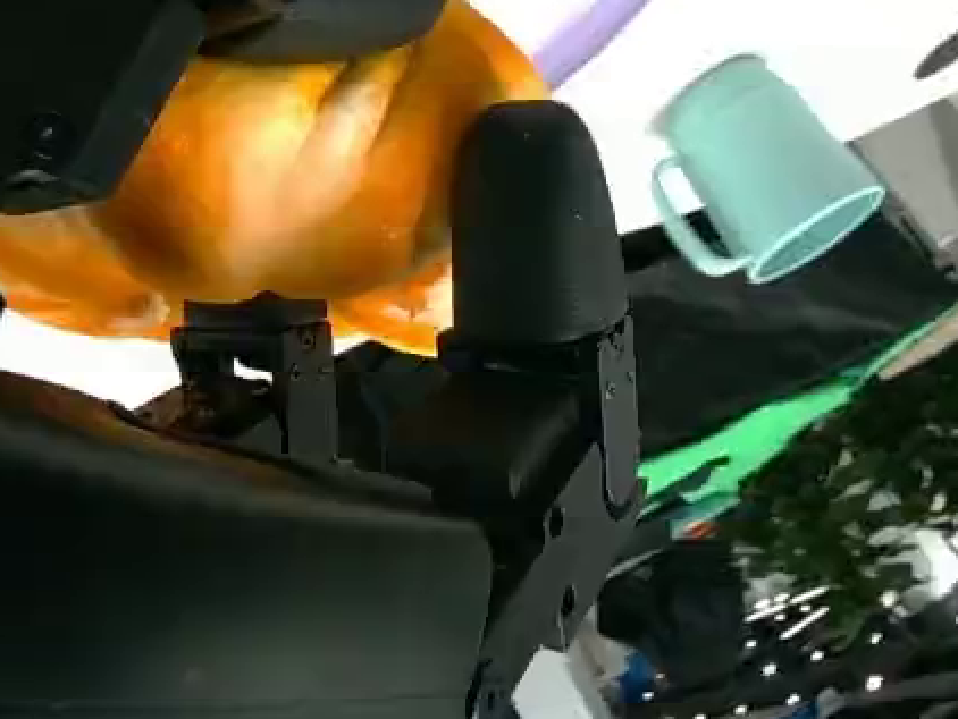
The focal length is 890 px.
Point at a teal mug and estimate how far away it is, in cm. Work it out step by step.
Pixel: (782, 187)
Edges: (672, 101), (816, 255)
Apparent span = √((816 − 672)² + (255 − 101)²) = 211 px
True span ≈ 10.9 cm
Distance = focal length × true span ÷ apparent span = 890 × 10.9 ÷ 211 = 46.0 cm
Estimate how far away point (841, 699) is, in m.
4.698
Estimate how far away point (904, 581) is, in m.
4.050
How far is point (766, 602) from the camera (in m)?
4.416
